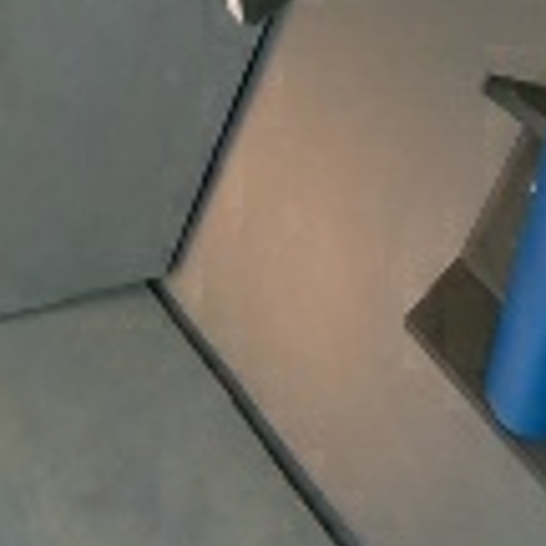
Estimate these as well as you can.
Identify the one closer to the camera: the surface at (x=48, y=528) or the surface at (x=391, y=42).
the surface at (x=391, y=42)
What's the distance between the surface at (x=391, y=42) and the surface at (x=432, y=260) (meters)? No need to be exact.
0.09 m
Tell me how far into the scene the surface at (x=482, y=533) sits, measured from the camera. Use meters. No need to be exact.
0.40 m
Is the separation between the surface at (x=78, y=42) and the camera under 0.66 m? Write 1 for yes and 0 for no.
1
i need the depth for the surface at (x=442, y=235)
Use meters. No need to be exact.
0.41 m
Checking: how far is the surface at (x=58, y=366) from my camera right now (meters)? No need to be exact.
0.52 m
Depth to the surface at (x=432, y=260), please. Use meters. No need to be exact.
0.41 m
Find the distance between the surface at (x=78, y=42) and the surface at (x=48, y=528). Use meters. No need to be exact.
0.21 m
